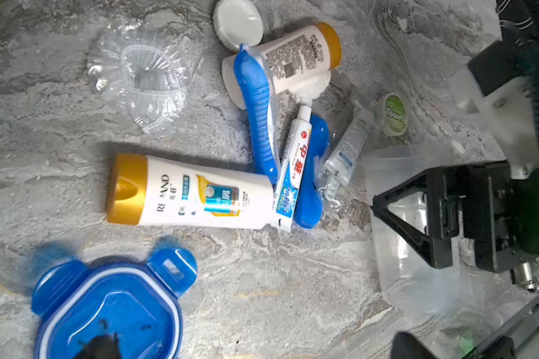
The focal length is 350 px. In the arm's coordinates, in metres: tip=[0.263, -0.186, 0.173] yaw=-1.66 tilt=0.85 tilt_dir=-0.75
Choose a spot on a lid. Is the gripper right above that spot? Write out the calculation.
Lid: pixel (117, 298)
Spot straight below the gripper: (114, 279)
Error right in the image: about 0.004 m
Error up in the image: about -0.012 m
Image right, in the arm's axes = (cos(yaw), sin(yaw)) = (cos(-1.66), sin(-1.66)) = (-0.089, -0.996)
Image up, in the arm's axes = (-sin(yaw), cos(yaw)) = (0.996, -0.089)
Move = error right * image right + error up * image up = 0.004 * (-0.089, -0.996) + (-0.012) * (0.996, -0.089) = (-0.012, -0.003) m
Goal = tip + move = (0.263, -0.186) + (-0.012, -0.003) = (0.251, -0.189) m
Length of the move = sqrt((-0.012)^2 + (-0.003)^2) = 0.012 m
Lined up (within 0.02 m)? 0.012 < 0.02, so yes
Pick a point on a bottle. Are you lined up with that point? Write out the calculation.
Bottle: pixel (162, 191)
Spot straight below the gripper: (114, 279)
Error right in the image: about 0.024 m
Error up in the image: about 0.051 m
Image right, in the arm's axes = (cos(yaw), sin(yaw)) = (cos(-1.66), sin(-1.66)) = (-0.089, -0.996)
Image up, in the arm's axes = (-sin(yaw), cos(yaw)) = (0.996, -0.089)
Move = error right * image right + error up * image up = 0.024 * (-0.089, -0.996) + 0.051 * (0.996, -0.089) = (0.049, -0.028) m
Goal = tip + move = (0.263, -0.186) + (0.049, -0.028) = (0.312, -0.214) m
Length of the move = sqrt(0.049^2 + (-0.028)^2) = 0.056 m
Lined up (within 0.02 m)? 0.056 >= 0.02, so no
